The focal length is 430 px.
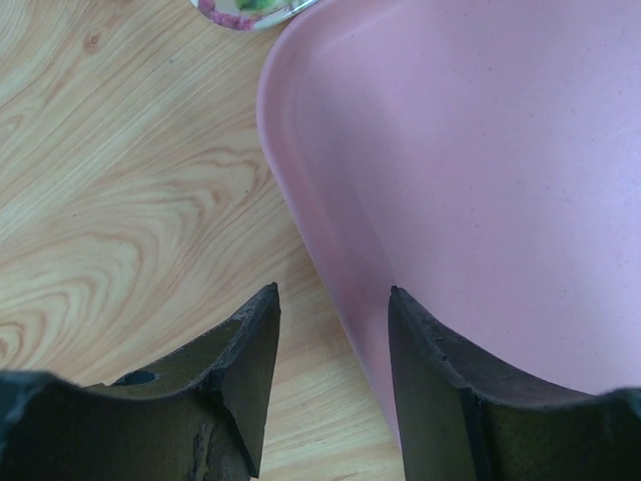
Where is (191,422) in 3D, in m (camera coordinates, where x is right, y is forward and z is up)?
(-0.017, 0.057, -0.024)

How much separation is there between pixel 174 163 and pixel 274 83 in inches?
2.11

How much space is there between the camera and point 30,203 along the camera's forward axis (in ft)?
0.63

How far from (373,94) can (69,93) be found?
0.12 meters

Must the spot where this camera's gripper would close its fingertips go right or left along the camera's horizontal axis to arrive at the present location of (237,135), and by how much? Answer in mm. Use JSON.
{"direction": "left", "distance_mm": 34}

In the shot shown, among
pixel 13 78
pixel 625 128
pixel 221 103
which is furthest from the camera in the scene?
pixel 13 78

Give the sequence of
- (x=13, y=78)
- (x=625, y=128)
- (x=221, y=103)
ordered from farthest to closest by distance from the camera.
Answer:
(x=13, y=78) > (x=221, y=103) > (x=625, y=128)

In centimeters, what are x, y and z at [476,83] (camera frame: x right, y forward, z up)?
(4.6, 12.7, 4.7)

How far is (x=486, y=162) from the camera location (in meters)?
0.13

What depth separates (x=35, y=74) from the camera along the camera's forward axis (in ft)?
0.58

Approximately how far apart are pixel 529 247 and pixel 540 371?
1.73 inches

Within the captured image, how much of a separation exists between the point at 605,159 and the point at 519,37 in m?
0.04

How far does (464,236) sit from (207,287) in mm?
101

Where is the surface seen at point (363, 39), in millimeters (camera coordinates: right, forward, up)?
(13, 133, 62)

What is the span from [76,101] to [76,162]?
0.079 feet

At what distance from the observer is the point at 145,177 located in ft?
0.56

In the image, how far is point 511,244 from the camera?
0.14 meters

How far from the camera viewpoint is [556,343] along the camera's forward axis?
5.43 inches

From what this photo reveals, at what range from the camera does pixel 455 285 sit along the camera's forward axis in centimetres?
14.3

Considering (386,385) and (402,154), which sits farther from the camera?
(386,385)

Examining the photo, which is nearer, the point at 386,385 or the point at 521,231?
the point at 521,231

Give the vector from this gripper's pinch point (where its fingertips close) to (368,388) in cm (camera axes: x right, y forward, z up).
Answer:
(1.4, 1.7, -3.8)

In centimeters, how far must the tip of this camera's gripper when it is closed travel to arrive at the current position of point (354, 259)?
1.4

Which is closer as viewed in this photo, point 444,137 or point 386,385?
point 444,137

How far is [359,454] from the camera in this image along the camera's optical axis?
6.87 inches

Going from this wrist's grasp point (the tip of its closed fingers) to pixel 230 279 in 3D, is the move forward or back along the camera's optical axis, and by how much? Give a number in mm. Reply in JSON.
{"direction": "forward", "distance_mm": 23}

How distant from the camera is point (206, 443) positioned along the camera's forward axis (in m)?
0.06
